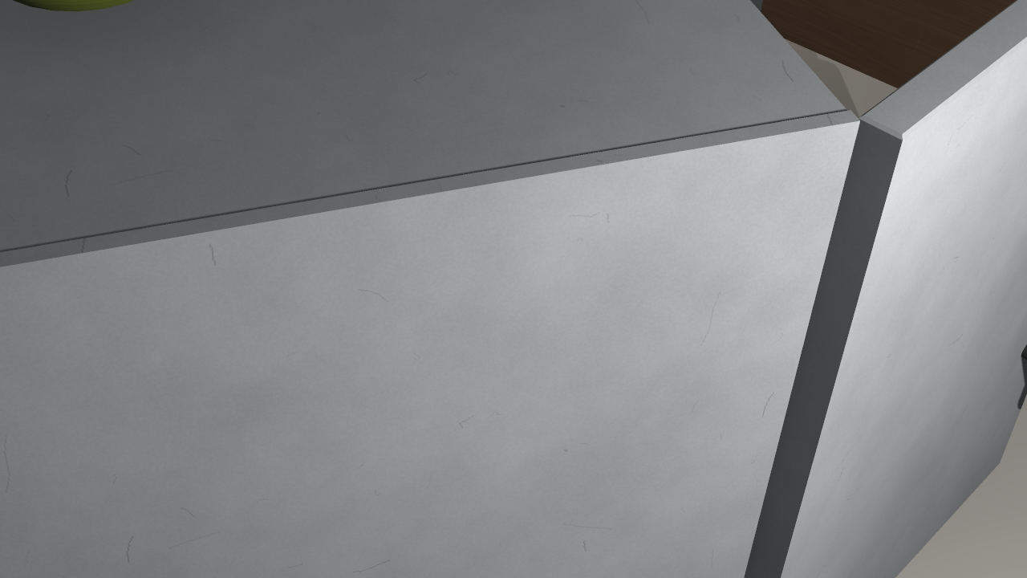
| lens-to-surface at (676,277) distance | 44 centimetres |
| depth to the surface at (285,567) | 46 centimetres |
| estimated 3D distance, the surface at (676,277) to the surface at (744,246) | 2 centimetres |
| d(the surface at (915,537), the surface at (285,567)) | 33 centimetres |
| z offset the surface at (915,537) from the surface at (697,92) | 25 centimetres |
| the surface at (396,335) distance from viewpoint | 41 centimetres |
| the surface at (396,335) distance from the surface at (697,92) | 11 centimetres |
